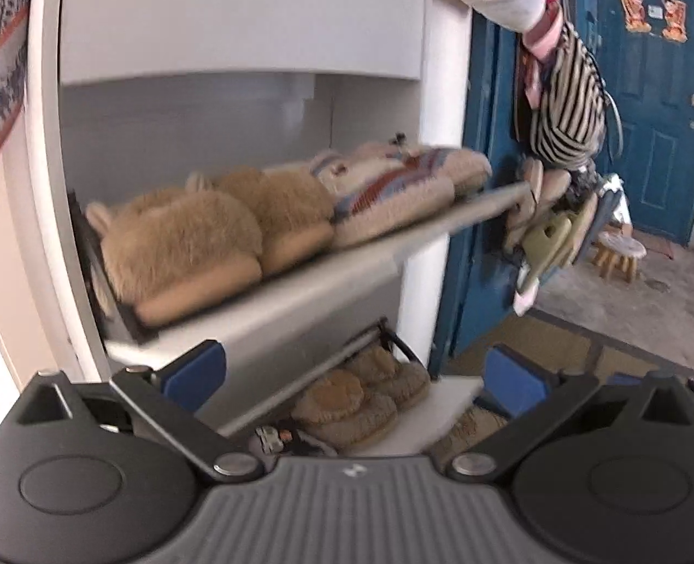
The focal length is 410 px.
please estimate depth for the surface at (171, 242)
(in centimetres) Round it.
Around 22 cm
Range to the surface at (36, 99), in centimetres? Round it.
Around 19 cm
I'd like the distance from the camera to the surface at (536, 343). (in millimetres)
Around 1187 mm
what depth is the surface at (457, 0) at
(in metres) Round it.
Around 0.55 m
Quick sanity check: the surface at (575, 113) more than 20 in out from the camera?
Yes
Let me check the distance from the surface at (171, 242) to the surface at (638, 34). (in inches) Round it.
Around 118 in
